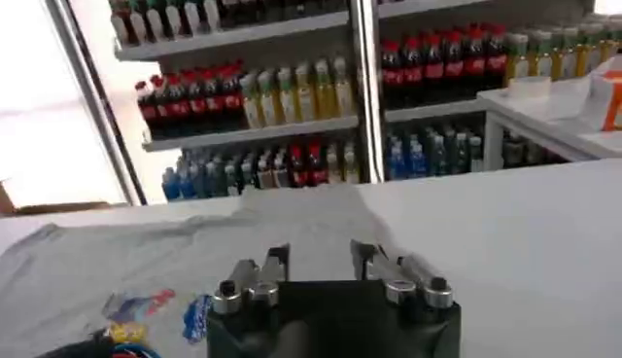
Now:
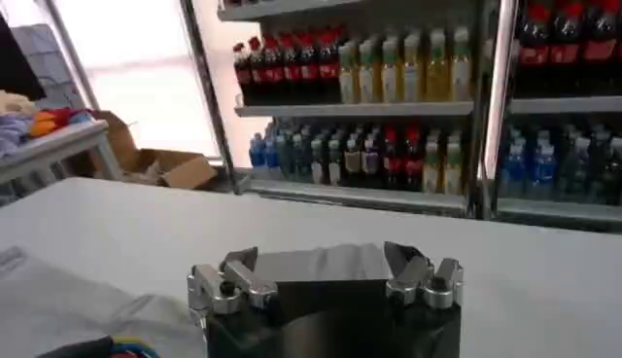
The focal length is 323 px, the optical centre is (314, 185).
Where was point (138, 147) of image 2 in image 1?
[17, 206]
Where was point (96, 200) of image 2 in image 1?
[12, 234]
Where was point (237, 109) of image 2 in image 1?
[145, 145]
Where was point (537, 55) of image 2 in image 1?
[396, 77]
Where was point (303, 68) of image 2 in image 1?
[208, 100]
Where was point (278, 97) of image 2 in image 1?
[186, 129]
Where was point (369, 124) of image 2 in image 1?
[276, 144]
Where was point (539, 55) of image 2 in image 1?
[397, 77]
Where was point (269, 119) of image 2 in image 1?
[179, 152]
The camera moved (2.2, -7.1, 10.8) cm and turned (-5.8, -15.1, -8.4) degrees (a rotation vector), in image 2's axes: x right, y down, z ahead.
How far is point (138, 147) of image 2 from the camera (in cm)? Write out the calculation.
In image 1: (17, 206)
Lens distortion: small
Without the rotation = (17, 206) rotated by (5.8, 15.1, 8.4) degrees = (147, 142)
Disparity in x = 147 − 138 = 9 px, too small to triangulate
Depth by eye ≈ 265.1 cm
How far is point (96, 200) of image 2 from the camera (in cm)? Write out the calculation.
In image 1: (12, 234)
Lens distortion: small
Without the rotation = (12, 234) rotated by (5.8, 15.1, 8.4) degrees = (142, 164)
Disparity in x = 142 − 96 = 46 px
Pixels from centre = 142 − 314 = -172 px
Depth = (focal length × move right − pixels from centre × move ahead) / disparity = (323 × 2.2 − (-172) × 10.8) / 46 = (710.6 − (-1857.6)) / 46 = 2568.2 / 46 = 55.8 cm
